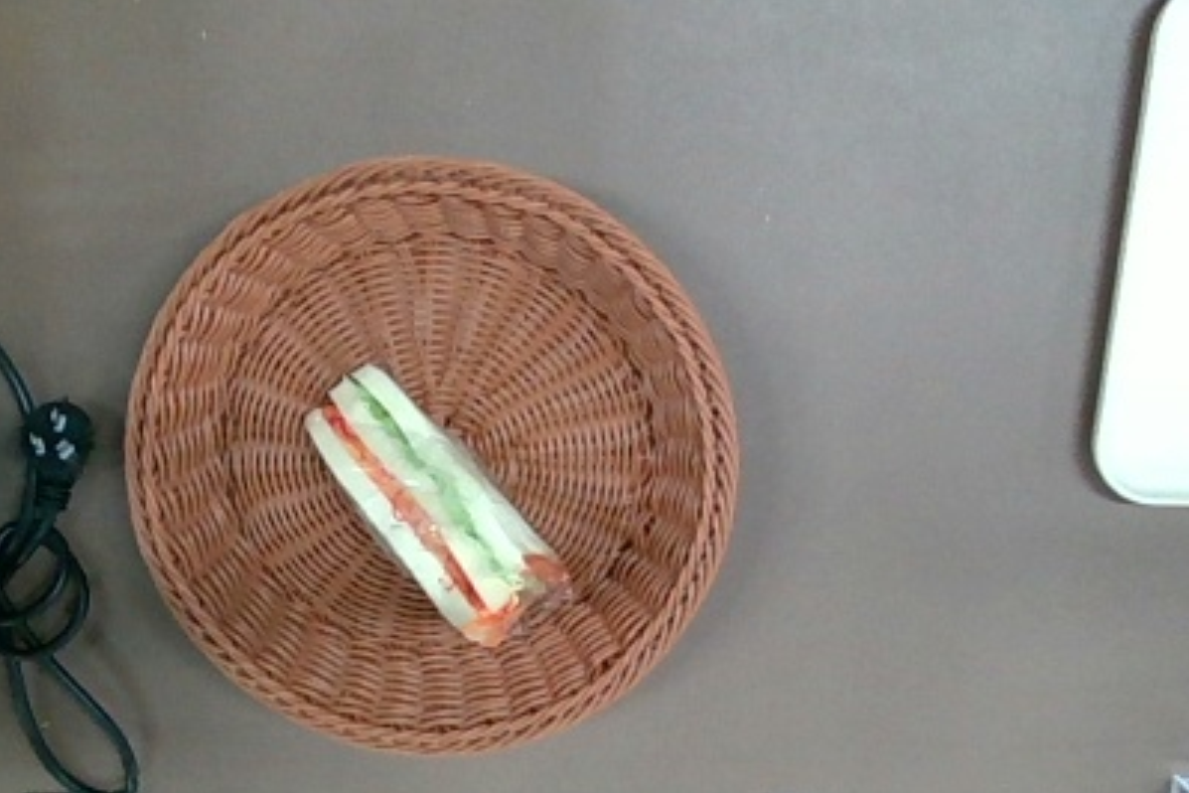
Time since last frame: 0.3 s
Input: Do you know how wide the sandwich at [439, 502] is in inches?
Output: 2.1 inches
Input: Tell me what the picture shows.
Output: A wrapped sandwich lies in a round woven basket on a grey-brown surface, with a black power cable on the left and part of a white object with rounded corners on the right.
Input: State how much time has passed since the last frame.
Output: 0.3 seconds have passed since the last frame.
Input: Hey, how wide's the basket at [227, 305] in inches?
Output: 11.5 inches
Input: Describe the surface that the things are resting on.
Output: They are resting on a plain, flat, grey-brown surface.
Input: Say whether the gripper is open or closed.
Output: I can't tell, because the gripper's fingers can't be clearly seen in the photo.
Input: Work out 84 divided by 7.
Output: It's 12.
